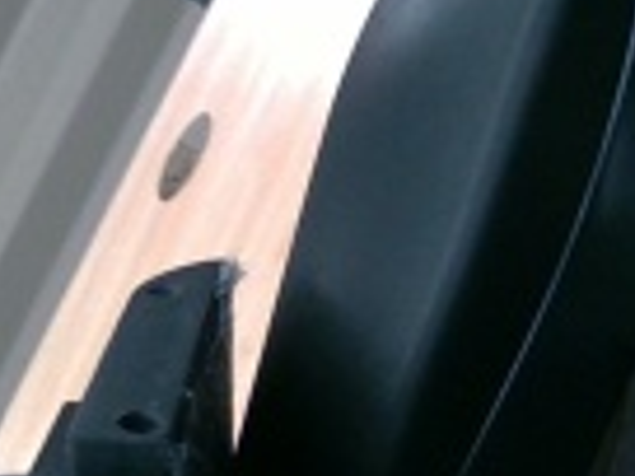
* **depth excess of the surface at 123,263 over the stapler at pixel 501,198:** 44.4 cm.
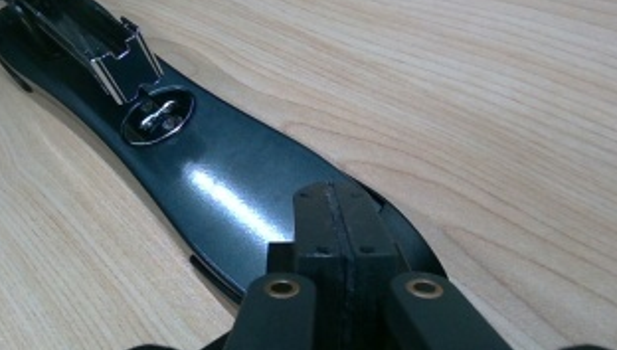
* **depth excess of the surface at 36,115 over the surface at 176,343:** 6.7 cm.
